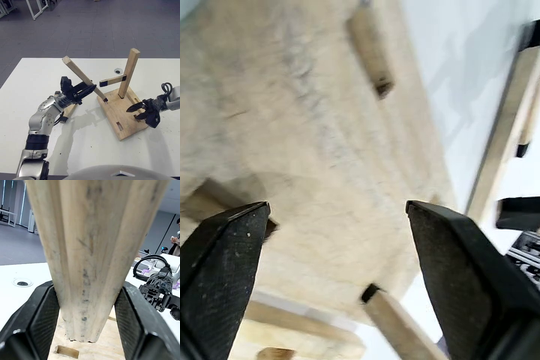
(1) Figure out whether the spot at pixel (331, 231) or the spot at pixel (479, 173) is nearer the camera.
Solution: The spot at pixel (331, 231) is closer.
(2) whether the board @ (289, 127) is farther from the viewer than the spot at pixel (519, 124)
Solution: no
(3) Can you measure the board @ (289, 127) to the spot at pixel (331, 231)?
Solution: 69 mm or so.
(4) How far from the camera would you say the spot at pixel (524, 133) is?
Solution: About 345 mm.
(5) Find the real distance, not the image one, between the spot at pixel (519, 124) and the spot at pixel (190, 183).
Solution: I'd say 327 mm.
(6) Range to the spot at pixel (190, 183)?
Solution: About 75 mm from the camera.
